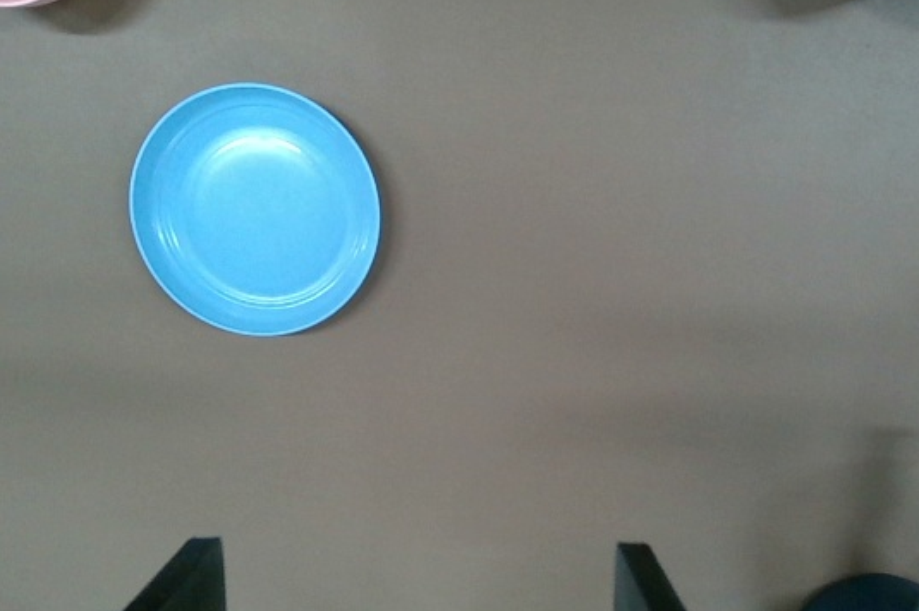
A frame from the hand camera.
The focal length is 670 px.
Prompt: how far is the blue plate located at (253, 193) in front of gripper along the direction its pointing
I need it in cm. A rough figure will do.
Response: 39

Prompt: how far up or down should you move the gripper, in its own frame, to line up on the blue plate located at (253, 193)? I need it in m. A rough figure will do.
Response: 0.12 up

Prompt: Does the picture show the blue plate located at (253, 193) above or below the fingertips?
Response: above

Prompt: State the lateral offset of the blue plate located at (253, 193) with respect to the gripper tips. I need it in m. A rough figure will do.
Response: 0.16 left

